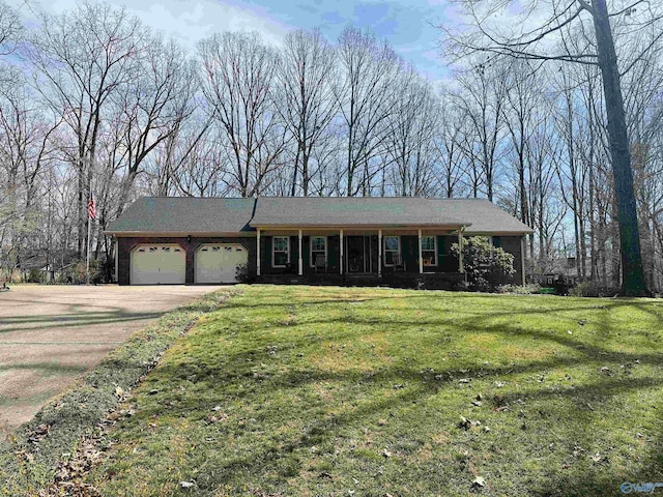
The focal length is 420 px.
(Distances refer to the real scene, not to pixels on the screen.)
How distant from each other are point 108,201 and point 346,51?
20853 millimetres

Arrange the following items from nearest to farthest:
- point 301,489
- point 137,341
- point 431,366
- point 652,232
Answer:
1. point 301,489
2. point 431,366
3. point 137,341
4. point 652,232

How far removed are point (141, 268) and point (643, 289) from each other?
1898 centimetres

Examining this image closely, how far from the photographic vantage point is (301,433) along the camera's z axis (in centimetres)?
341

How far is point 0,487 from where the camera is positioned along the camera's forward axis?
268 cm

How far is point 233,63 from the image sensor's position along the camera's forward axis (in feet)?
108

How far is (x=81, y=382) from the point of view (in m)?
4.32

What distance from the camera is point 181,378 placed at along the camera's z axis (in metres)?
4.50

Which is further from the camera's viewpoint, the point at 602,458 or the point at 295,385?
the point at 295,385

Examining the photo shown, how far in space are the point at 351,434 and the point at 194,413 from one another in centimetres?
141

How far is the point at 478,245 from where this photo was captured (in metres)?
19.6

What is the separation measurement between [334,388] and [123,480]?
201cm

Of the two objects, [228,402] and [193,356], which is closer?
[228,402]

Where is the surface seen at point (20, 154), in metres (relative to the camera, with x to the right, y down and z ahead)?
(-19.01, -5.73, 25.73)

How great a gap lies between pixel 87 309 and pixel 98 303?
2.53 ft

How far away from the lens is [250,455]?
3.12 m

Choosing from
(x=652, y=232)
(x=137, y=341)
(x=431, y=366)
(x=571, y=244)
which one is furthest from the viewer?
(x=571, y=244)

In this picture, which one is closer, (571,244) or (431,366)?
(431,366)

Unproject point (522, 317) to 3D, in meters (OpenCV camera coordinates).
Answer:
(3.16, 1.14, 6.96)

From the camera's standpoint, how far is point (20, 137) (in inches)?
1034

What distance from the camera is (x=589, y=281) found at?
21.7 meters

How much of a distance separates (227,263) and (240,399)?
1640cm

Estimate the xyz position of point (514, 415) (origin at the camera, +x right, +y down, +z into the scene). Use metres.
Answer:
(1.61, 1.47, 3.71)
